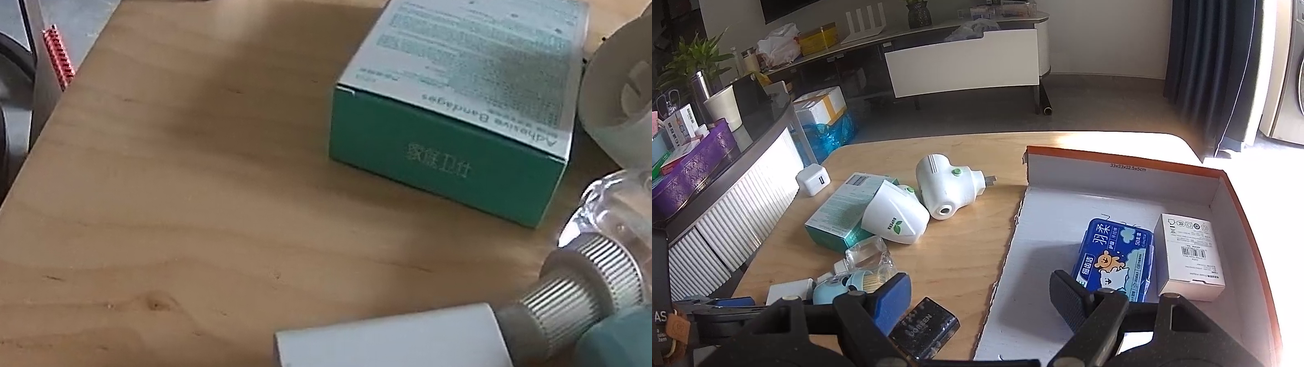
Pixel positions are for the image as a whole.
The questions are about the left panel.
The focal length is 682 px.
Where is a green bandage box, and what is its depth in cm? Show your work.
Location: (456, 93)
Edge pixels: (359, 46), (574, 120)
Size in the image = √((574 − 359)² + (120 − 46)²) = 227 px
True size ≈ 6.7 cm
Distance = focal length × true size ÷ size in the image = 682 × 6.7 ÷ 227 = 20.1 cm
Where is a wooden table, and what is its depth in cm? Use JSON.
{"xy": [171, 204], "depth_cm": 19.5}
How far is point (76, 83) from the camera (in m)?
0.228
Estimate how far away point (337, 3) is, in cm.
26.9
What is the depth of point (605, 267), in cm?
15.5
